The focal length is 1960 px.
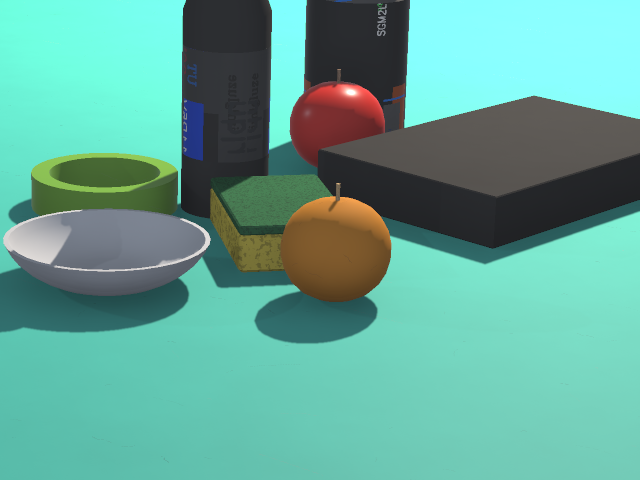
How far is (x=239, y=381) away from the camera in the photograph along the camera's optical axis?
3.443 ft

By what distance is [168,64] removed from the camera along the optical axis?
1.779m

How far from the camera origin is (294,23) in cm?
197.5

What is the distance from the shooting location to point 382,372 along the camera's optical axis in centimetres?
106.8

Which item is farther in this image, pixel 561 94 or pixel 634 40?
pixel 634 40

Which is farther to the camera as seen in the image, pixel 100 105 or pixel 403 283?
pixel 100 105

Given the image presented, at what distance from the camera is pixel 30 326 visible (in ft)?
3.674

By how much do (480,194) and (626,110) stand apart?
1.379ft

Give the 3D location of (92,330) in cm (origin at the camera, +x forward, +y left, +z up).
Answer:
(111.7, 13.0, -5.2)

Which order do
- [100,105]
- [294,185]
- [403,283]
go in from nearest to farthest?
[403,283], [294,185], [100,105]

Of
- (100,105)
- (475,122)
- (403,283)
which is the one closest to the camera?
(403,283)

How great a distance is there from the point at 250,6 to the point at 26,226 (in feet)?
0.701

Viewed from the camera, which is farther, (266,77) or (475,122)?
(475,122)

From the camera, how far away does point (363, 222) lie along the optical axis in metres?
1.151

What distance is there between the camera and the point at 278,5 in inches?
81.26

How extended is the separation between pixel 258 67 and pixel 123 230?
0.151 m

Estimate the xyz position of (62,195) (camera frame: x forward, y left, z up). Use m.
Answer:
(1.304, 0.171, 0.030)

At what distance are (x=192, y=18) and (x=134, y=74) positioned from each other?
0.446 metres

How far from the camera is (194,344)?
110.0 cm

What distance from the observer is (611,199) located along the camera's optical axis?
1.377 m

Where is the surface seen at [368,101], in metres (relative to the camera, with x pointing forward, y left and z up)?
(1.429, -0.035, 0.101)

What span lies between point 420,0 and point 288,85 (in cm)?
44.2

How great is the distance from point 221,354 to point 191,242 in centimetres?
14.6
